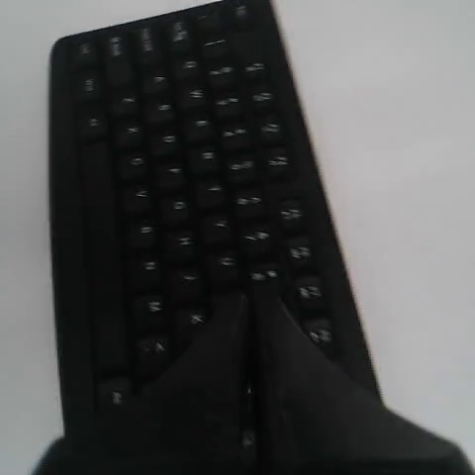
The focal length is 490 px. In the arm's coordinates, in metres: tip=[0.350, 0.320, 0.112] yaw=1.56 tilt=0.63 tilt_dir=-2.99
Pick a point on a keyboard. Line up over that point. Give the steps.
Keyboard: pixel (175, 188)
Spot straight below the gripper: (270, 354)
Error right in the image: about -0.049 m
Error up in the image: about 0.080 m
Image right, in the arm's axes = (cos(yaw), sin(yaw)) = (cos(1.56), sin(1.56)) = (0.011, 1.000)
Image up, in the arm's axes = (-sin(yaw), cos(yaw)) = (-1.000, 0.011)
Move = error right * image right + error up * image up = -0.049 * (0.011, 1.000) + 0.080 * (-1.000, 0.011) = (-0.081, -0.048) m
Target = tip + move = (0.350, 0.320) + (-0.081, -0.048) = (0.269, 0.272) m
Distance to move = sqrt((-0.081)^2 + (-0.048)^2) = 0.094 m
Lined up already (within 0.02 m)? 0.094 >= 0.02, so no
